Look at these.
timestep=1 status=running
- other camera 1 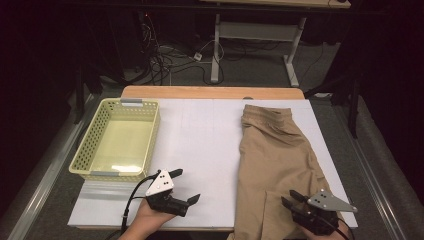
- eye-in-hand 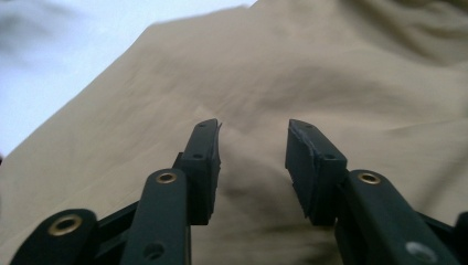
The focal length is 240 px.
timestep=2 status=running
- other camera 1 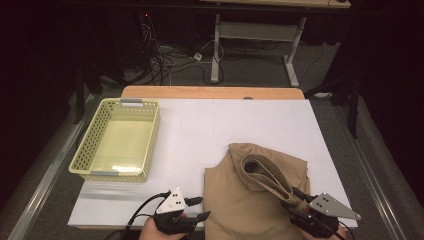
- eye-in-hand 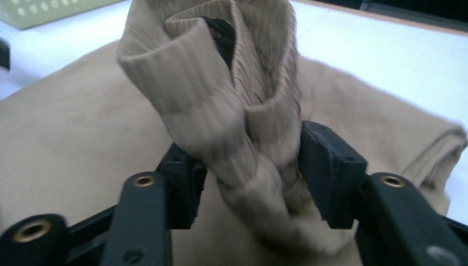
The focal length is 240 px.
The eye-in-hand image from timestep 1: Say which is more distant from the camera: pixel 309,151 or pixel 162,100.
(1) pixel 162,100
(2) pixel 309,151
1
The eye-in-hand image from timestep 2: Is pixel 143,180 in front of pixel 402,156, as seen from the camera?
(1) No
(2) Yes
2
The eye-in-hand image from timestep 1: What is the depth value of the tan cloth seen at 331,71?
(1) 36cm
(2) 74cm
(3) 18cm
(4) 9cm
3
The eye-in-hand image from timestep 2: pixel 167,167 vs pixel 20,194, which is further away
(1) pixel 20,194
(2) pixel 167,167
1
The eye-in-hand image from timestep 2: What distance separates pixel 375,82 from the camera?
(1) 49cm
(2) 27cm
2
